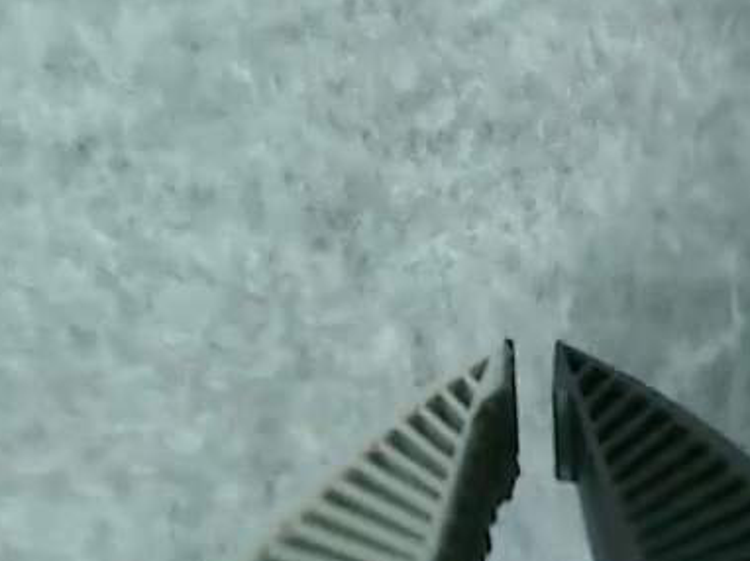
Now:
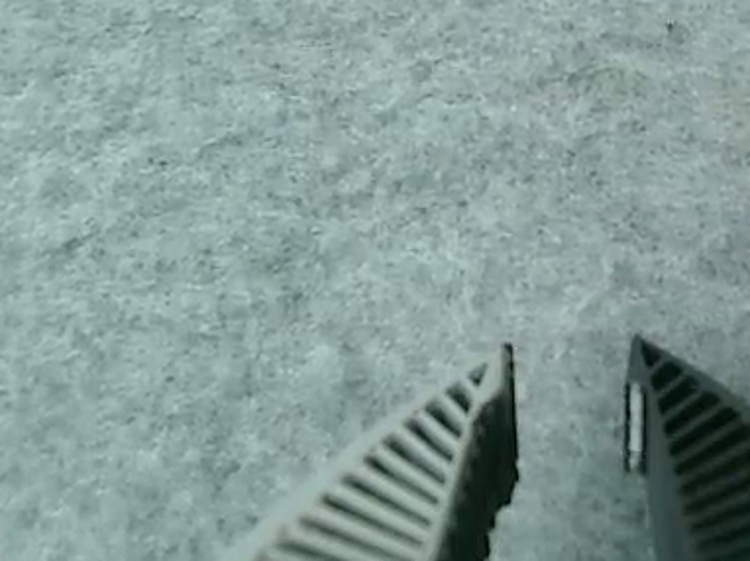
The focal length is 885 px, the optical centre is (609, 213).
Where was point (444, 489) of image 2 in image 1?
on the gripper
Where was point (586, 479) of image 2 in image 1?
hidden
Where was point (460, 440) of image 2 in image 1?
on the gripper
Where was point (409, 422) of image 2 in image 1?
on the gripper
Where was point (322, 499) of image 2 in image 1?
on the gripper
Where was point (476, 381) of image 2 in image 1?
on the gripper
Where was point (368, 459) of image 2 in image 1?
on the gripper
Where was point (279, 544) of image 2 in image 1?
on the gripper
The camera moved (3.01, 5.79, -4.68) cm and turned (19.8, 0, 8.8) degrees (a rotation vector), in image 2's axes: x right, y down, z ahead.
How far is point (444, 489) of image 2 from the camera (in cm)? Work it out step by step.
Same point in image 1: it moves with the camera, so can't triangulate
Estimated depth ≈ 9.9 cm
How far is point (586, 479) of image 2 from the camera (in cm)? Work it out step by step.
Same point in image 1: hidden, so can't triangulate
Estimated depth ≈ 18.8 cm
